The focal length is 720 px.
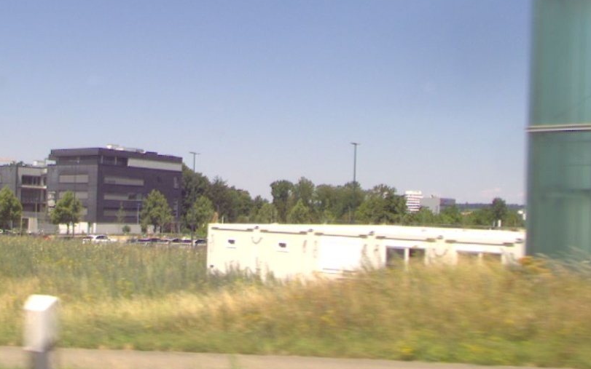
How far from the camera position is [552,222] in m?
16.9

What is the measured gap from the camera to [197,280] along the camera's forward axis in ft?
101

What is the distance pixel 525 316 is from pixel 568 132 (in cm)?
515

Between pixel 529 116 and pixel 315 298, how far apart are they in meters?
6.16

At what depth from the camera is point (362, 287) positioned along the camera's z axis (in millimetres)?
15441

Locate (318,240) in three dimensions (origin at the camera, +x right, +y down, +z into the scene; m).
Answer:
(0.93, 2.51, 33.75)

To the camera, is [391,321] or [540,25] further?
[540,25]

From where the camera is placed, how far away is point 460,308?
13.9 m

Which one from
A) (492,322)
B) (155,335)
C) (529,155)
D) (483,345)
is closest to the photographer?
(483,345)

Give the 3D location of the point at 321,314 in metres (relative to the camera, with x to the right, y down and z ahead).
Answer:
(0.44, 2.51, 14.66)

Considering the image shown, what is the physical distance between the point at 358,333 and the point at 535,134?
21.7ft

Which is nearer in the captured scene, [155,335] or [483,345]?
[483,345]

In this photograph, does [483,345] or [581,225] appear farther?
[581,225]

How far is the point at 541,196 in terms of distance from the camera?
56.2ft

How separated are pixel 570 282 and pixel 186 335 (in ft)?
25.5

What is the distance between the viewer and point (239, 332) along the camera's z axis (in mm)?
14140

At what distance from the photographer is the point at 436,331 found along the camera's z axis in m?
13.5

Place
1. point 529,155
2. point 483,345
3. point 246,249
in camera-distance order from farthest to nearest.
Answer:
point 246,249
point 529,155
point 483,345

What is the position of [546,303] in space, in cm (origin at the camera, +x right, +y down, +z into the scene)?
(442, 208, 1398)

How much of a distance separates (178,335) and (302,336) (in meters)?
2.86

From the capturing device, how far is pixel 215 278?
105 feet

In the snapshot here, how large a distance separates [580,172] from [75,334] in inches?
451

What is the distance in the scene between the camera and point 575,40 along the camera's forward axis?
16.9m
